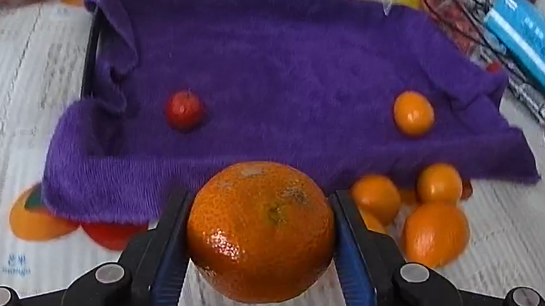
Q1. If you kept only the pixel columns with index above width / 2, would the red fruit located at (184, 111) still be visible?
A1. no

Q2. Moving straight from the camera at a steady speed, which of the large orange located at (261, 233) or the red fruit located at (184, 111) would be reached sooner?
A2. the large orange

